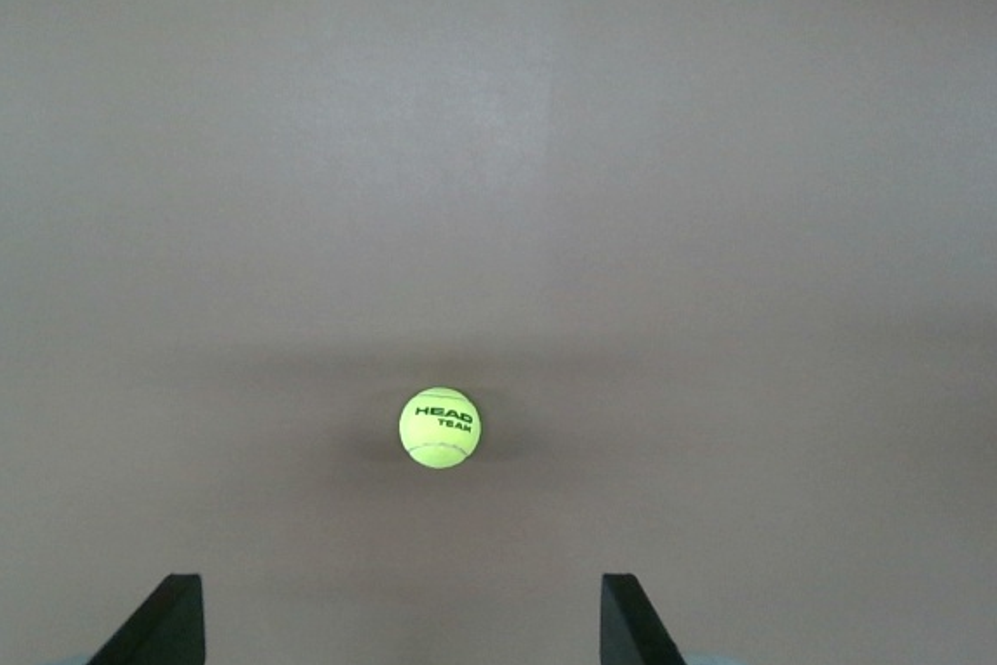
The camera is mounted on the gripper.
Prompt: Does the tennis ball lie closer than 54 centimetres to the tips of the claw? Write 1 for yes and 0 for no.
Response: 1

